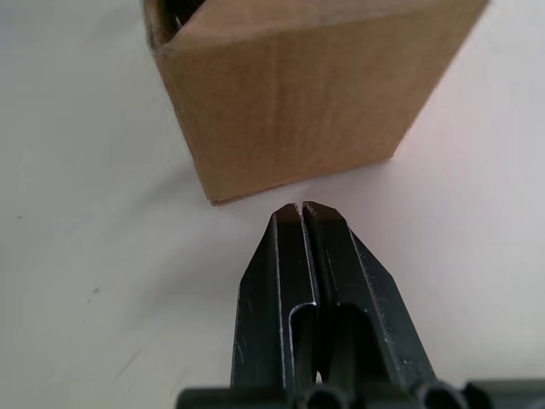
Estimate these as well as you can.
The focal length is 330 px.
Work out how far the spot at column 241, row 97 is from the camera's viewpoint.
About 0.074 metres.
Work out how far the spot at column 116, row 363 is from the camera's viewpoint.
About 0.103 metres.
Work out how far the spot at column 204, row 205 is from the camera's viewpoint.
About 0.122 metres.
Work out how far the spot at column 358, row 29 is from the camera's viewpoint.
About 0.066 metres.
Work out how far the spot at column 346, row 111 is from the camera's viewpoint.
About 0.092 metres.
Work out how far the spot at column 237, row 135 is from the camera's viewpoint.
About 0.087 metres.
